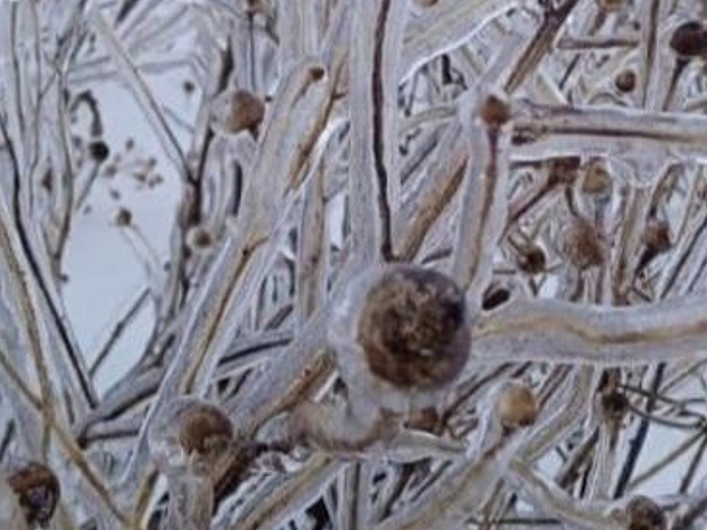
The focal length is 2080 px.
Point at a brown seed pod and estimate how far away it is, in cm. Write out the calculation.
Location: (411, 328)
Edge pixels: (384, 266), (436, 392)
Size in the image = √((436 − 384)² + (392 − 266)²) = 136 px
Actual size ≈ 1.3 cm
Distance from the camera = focal length × actual size ÷ size in the image = 2080 × 1.3 ÷ 136 = 19.9 cm
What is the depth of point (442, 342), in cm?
19.9
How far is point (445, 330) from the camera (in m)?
0.199
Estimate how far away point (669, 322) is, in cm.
22.2
